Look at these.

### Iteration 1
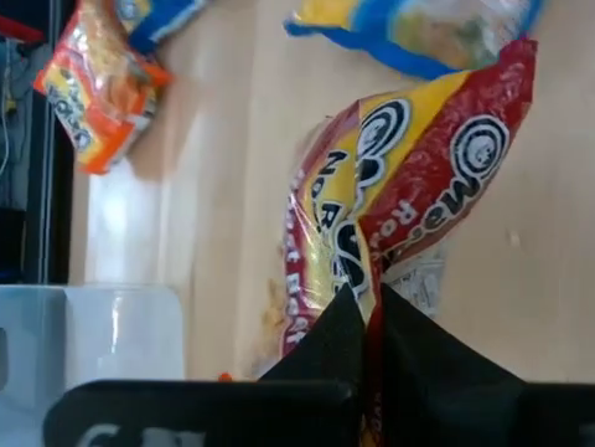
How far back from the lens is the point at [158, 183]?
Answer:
33.9 cm
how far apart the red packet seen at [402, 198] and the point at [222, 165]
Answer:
21.5 cm
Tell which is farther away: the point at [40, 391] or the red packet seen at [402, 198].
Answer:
the point at [40, 391]
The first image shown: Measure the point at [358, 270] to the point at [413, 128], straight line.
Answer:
3.8 cm
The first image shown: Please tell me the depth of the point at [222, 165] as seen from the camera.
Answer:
29.6 cm

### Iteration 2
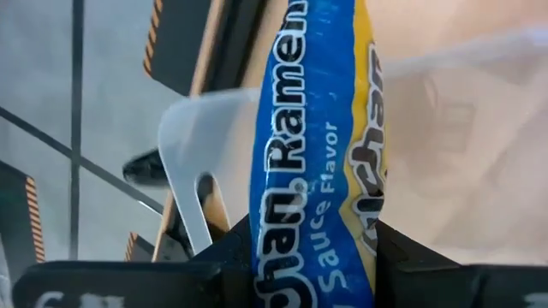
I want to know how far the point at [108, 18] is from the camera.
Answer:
117.5 cm
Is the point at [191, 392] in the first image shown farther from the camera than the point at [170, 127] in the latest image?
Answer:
nope
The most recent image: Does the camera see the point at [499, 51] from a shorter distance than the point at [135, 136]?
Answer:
yep
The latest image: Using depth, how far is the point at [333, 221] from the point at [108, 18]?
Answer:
146.6 cm
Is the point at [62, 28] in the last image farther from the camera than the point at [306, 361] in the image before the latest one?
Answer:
yep
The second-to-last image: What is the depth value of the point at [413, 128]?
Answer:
9.9 cm
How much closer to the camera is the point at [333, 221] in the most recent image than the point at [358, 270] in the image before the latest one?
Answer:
3.4 cm
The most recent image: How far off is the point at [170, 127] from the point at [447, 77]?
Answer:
16.0 cm
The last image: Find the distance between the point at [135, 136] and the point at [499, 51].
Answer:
144.7 cm
